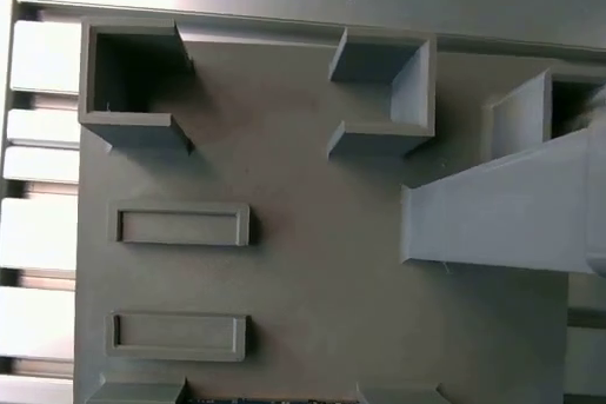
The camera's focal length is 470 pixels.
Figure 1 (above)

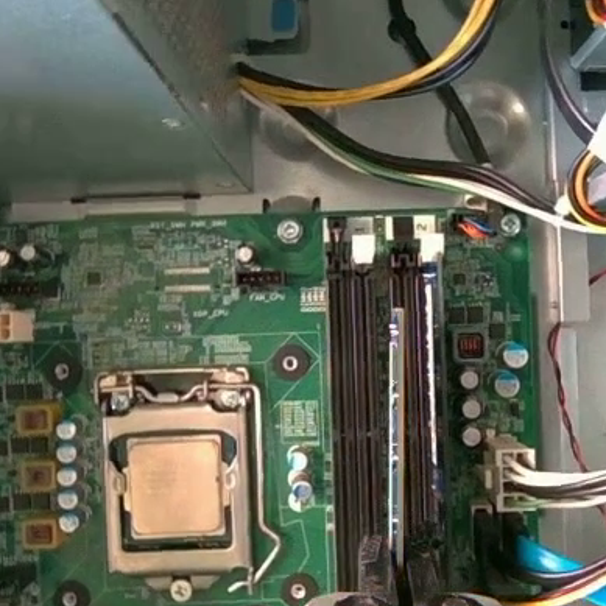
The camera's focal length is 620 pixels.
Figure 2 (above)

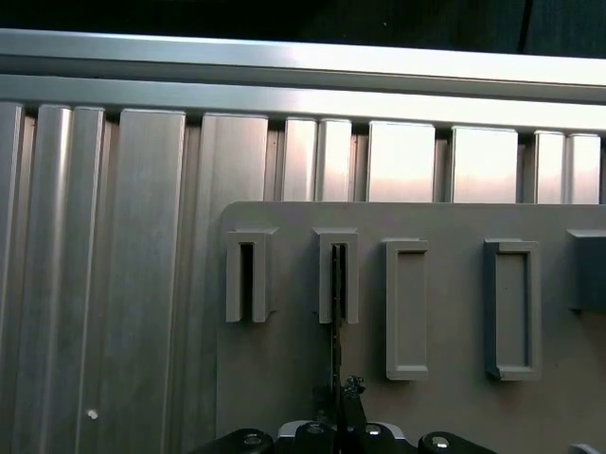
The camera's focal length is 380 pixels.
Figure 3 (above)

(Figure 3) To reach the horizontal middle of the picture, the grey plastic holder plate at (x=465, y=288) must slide left.
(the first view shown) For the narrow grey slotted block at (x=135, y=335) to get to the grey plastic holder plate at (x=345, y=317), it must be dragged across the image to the right.
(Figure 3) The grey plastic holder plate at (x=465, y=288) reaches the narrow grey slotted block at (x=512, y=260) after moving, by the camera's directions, 0.017 m to the right, 0.013 m up and 0.008 m back.
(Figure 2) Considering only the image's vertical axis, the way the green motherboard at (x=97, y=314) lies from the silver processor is up.
